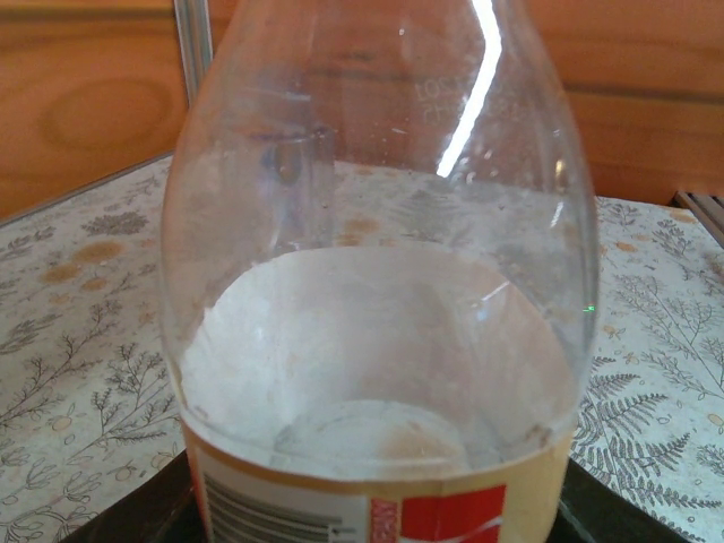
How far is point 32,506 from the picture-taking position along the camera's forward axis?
0.661 feet

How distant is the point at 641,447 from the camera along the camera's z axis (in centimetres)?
24.5

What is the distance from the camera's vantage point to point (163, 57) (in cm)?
66.1

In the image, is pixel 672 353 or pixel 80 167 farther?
pixel 80 167

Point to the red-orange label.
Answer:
[441, 514]

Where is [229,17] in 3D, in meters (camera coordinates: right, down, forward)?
(-0.203, -0.386, 0.666)

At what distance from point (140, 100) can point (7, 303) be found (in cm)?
41.4

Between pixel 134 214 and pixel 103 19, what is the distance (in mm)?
283

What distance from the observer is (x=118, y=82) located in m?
0.594

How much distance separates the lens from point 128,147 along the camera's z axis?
24.89 inches

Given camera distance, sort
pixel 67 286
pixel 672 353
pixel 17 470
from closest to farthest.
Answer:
pixel 17 470
pixel 672 353
pixel 67 286

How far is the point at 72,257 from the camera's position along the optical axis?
1.279 feet

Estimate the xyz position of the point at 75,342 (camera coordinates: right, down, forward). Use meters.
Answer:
(-0.195, 0.048, 0.296)

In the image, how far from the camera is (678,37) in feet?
1.712

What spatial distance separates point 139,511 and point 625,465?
25.4cm

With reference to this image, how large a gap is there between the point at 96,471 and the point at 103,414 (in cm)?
3.8

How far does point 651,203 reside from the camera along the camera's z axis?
619 millimetres

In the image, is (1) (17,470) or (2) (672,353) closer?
(1) (17,470)
